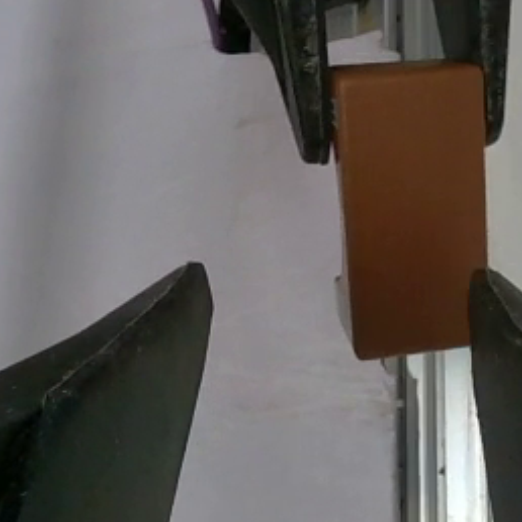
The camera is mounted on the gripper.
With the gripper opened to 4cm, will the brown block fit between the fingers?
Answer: Yes.
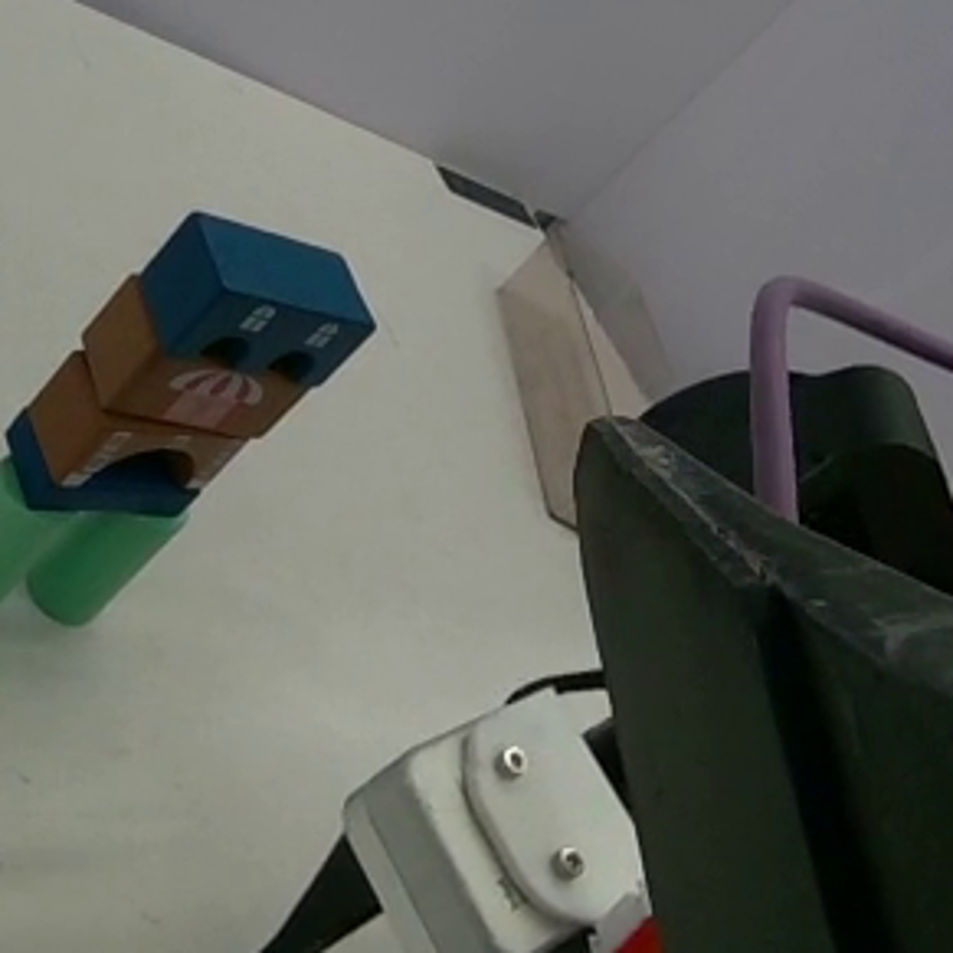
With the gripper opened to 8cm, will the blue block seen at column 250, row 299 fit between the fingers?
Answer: Yes.
